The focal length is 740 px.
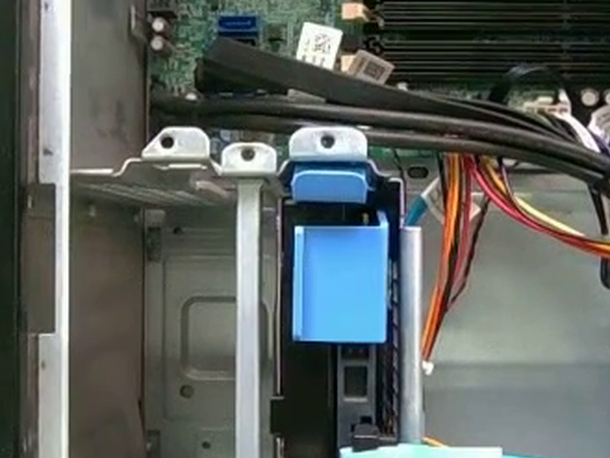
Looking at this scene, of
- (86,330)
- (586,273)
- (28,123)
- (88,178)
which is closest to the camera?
(28,123)

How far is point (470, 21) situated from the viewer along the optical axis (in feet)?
0.98

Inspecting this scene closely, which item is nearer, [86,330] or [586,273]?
[86,330]

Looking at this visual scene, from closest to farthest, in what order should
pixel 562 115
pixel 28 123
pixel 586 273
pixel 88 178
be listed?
pixel 28 123 → pixel 88 178 → pixel 562 115 → pixel 586 273

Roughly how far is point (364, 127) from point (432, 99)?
25 millimetres

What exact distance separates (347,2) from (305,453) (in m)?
0.19

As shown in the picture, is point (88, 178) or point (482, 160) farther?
point (482, 160)

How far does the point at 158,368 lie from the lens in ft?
1.04

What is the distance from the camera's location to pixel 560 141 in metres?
0.24

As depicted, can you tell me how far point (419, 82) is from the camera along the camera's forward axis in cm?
29.9

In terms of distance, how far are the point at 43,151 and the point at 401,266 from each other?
0.277ft

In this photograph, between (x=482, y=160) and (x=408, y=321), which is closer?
(x=408, y=321)

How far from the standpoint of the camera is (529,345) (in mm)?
315

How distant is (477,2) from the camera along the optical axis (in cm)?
30.0

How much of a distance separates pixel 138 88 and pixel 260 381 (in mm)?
164

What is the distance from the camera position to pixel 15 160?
5.93 inches

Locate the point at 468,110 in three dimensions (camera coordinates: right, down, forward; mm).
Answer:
(54, -39, 240)

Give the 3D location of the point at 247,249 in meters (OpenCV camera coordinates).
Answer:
(-0.013, 0.005, 0.168)

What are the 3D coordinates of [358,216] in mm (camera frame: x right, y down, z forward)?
(13, -3, 172)

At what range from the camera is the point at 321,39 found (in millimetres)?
238

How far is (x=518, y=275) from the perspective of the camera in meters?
0.32

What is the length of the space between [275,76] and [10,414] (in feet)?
0.44

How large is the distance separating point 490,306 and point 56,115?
0.21 m
